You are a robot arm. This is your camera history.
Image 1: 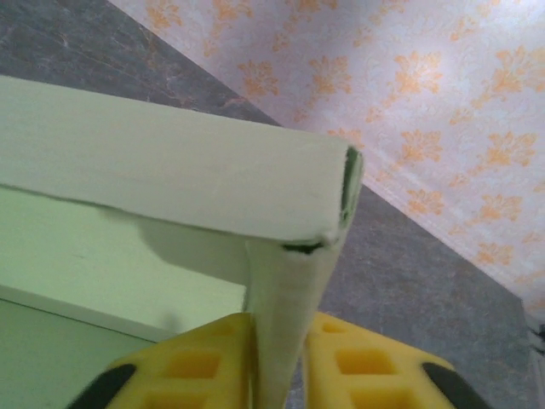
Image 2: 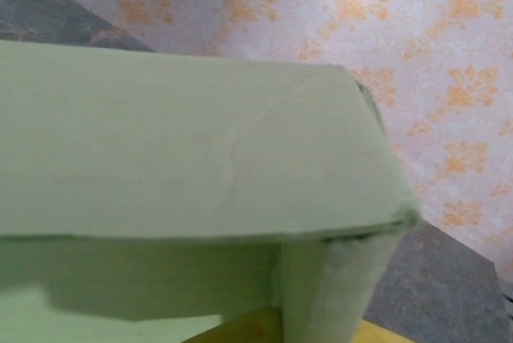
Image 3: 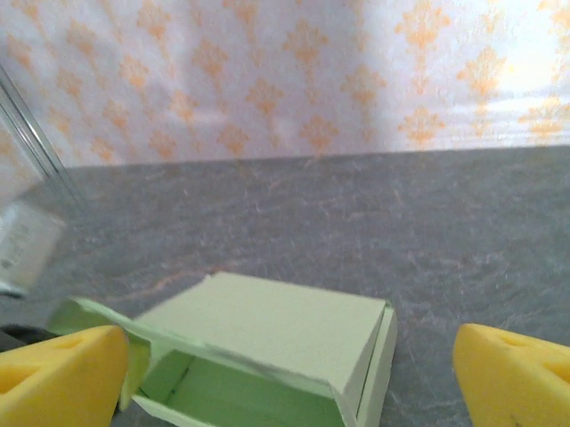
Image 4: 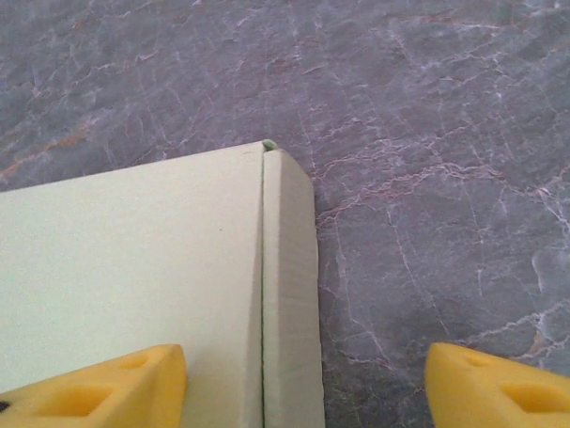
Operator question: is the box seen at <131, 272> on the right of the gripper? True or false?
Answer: false
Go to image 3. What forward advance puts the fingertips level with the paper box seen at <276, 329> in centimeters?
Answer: 9 cm
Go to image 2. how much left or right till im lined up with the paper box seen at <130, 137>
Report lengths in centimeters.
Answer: left 2 cm
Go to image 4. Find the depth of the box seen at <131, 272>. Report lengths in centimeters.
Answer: 12 cm
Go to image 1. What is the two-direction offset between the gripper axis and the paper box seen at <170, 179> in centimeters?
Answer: left 2 cm, up 5 cm
